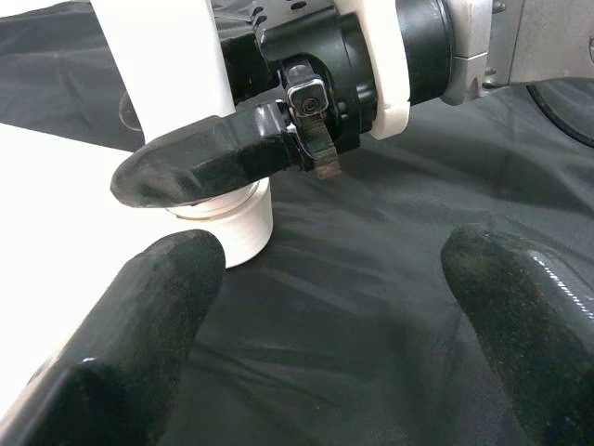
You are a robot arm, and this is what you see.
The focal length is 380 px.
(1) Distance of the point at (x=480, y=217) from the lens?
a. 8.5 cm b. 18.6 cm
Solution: b
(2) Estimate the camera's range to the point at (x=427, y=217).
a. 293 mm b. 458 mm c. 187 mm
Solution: c
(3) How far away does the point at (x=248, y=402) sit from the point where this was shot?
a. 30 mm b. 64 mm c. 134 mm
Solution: c
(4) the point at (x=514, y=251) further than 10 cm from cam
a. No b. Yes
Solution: a
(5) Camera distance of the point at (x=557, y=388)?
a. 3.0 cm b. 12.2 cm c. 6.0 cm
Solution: c
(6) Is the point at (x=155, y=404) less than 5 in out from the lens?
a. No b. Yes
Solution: b
